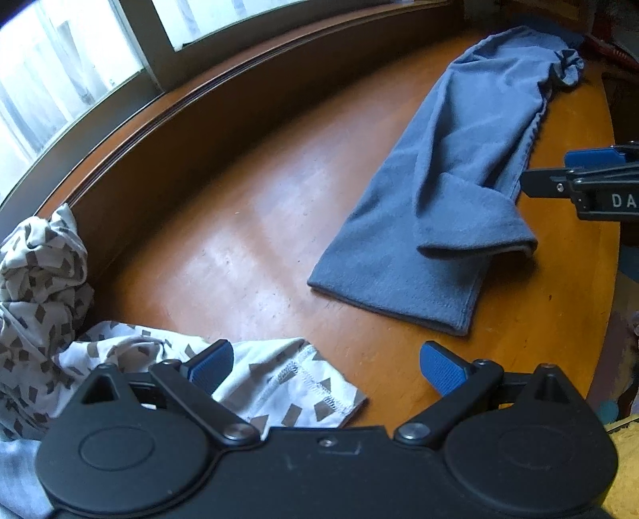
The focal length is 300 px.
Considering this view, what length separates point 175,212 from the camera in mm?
294

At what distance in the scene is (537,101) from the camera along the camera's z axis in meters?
0.28

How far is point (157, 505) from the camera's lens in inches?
1.38

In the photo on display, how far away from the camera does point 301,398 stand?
16.4cm

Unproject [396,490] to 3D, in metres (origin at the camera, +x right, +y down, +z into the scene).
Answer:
(0.013, 0.039, 0.044)

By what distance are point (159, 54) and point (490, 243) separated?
44.5cm

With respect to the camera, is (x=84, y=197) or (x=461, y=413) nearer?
(x=461, y=413)

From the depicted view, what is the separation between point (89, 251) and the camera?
0.25 m

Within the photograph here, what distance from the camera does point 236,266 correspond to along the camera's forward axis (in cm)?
23.4

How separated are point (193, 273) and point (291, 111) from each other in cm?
26.8

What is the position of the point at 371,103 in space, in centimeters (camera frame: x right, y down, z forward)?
(6.2, -23.2, 34.4)

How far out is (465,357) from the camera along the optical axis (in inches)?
6.31

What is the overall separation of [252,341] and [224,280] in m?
0.07

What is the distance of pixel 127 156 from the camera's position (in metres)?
0.24

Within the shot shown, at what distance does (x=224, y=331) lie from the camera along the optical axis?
0.20 metres

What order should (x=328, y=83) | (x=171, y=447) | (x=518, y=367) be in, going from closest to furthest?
(x=171, y=447), (x=518, y=367), (x=328, y=83)

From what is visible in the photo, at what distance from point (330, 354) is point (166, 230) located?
22.1 cm

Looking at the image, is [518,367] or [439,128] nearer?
[518,367]

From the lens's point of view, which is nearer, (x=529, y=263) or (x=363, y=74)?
(x=529, y=263)

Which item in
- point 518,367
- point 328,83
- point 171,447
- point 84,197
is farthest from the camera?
point 328,83

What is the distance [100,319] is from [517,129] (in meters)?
0.49

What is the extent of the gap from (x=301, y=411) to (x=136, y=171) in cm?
28.4

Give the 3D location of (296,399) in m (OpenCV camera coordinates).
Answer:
(-0.016, 0.071, 0.165)
